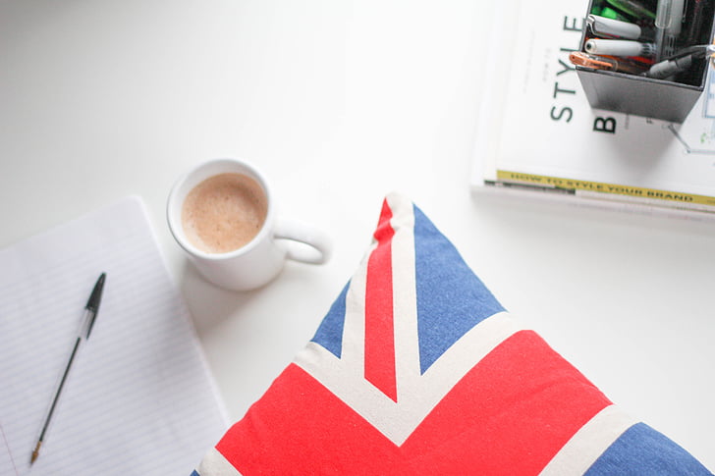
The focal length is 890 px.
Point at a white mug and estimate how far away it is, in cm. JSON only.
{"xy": [258, 247], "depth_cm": 59.6}
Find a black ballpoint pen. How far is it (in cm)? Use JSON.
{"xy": [81, 336], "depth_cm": 64.8}
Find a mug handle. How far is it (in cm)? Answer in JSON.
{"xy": [305, 238], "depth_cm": 60.0}
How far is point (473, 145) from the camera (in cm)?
67.1
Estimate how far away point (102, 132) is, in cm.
69.3
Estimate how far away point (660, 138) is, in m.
0.641
